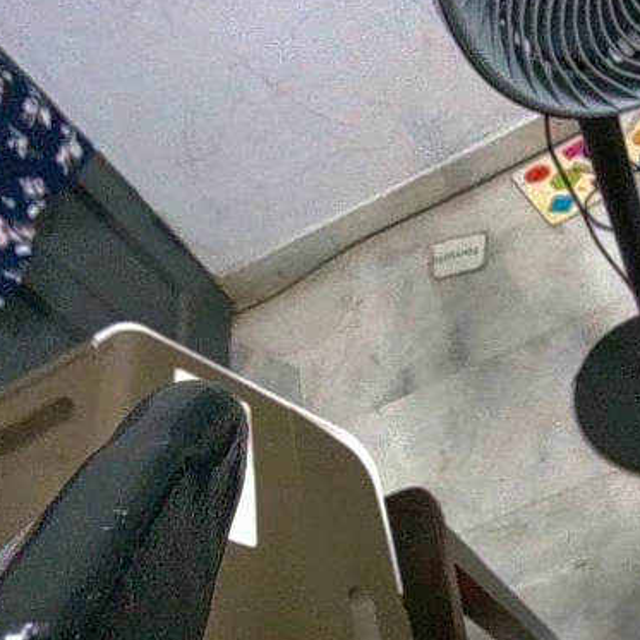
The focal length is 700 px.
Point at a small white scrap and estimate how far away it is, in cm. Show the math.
Position in the image: (455, 256)
Edges: (431, 262), (484, 250)
Span in pixels = √((484 - 431)² + (262 - 250)²) = 54 px
Physical span ≈ 10.7 cm
Depth = focal length × physical span / span in pixels = 700 × 10.7 / 54 = 138.7 cm
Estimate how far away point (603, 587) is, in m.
0.898
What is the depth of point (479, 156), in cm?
140.1
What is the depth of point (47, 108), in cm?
99.7
